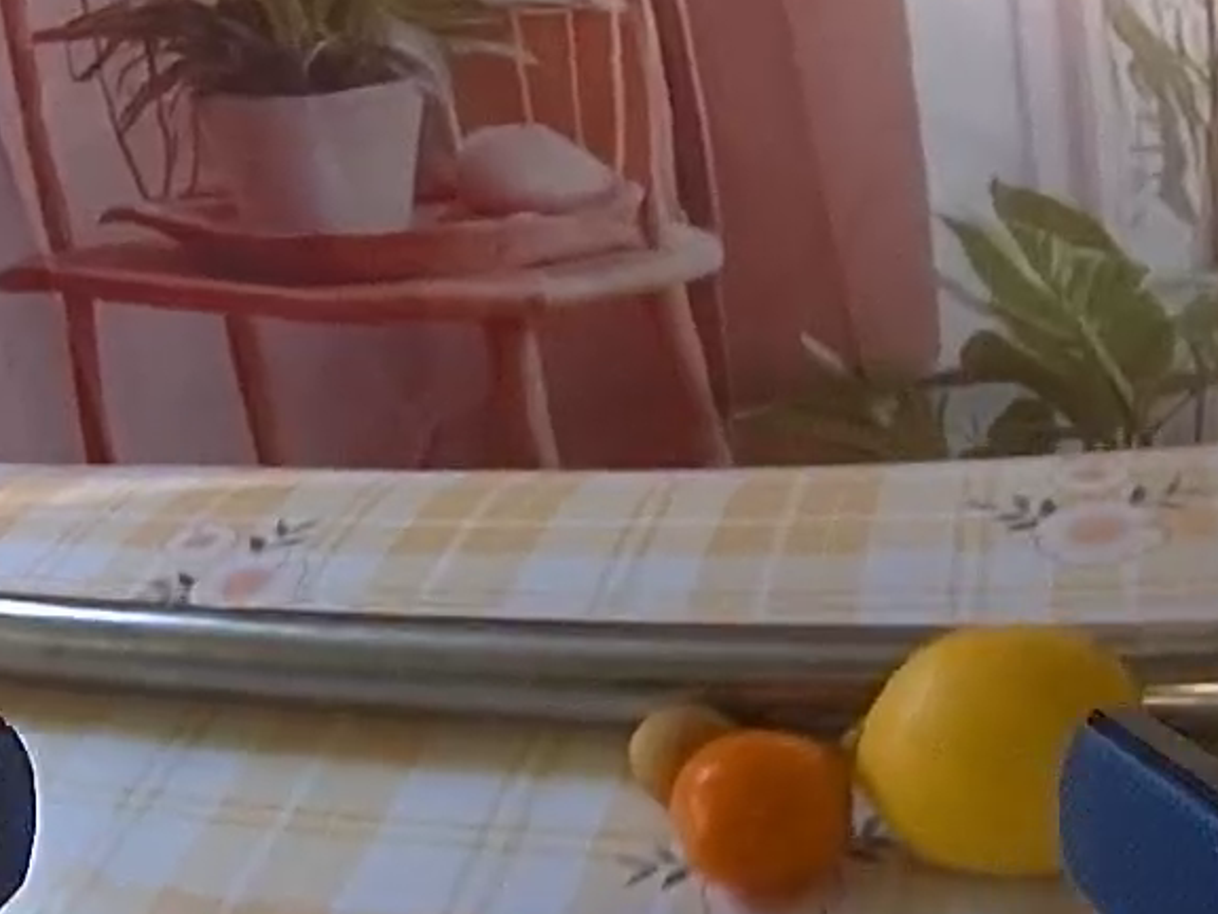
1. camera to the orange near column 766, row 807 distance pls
33.0 centimetres
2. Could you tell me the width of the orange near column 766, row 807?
3.9 centimetres
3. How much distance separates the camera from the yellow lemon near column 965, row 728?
30.9 centimetres
